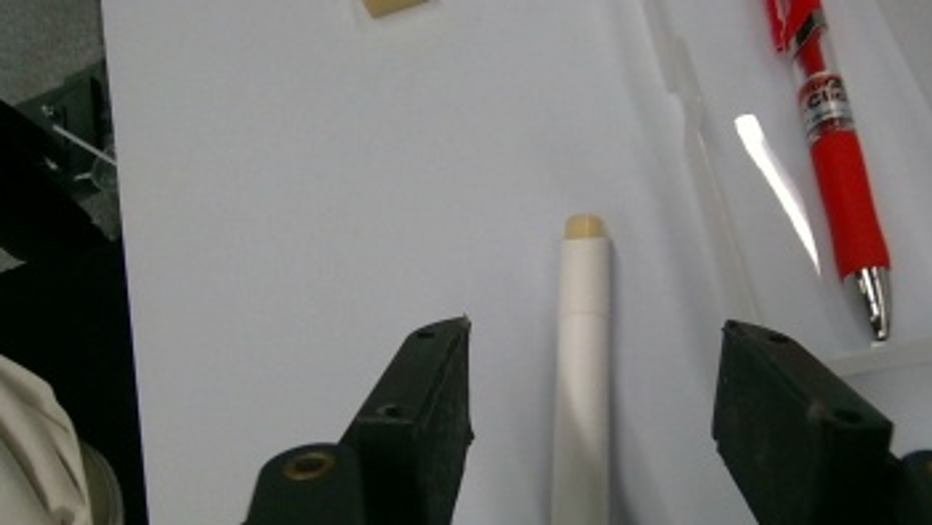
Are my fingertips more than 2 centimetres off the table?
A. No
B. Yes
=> B
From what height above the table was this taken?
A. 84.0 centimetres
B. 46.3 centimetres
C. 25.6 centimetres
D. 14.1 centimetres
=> D
